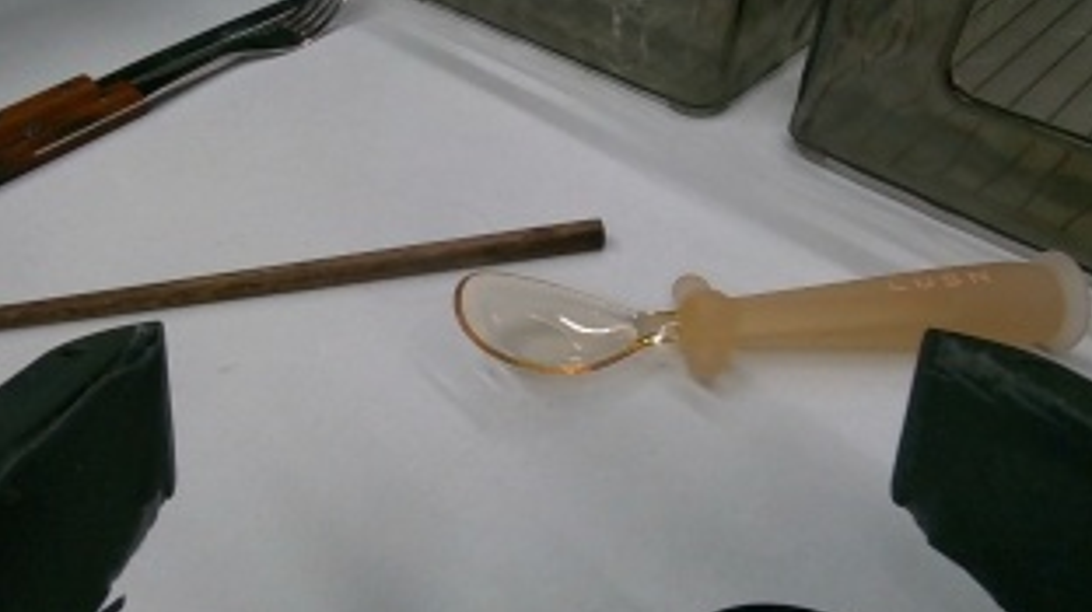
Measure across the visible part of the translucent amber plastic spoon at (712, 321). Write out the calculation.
Physical span ≈ 12.8 cm
Edges: (467, 331), (1087, 308)
Apparent span = √((1087 - 467)² + (331 - 308)²) = 620 px
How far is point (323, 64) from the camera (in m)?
0.278
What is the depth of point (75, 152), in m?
0.258
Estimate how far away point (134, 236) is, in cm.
22.3
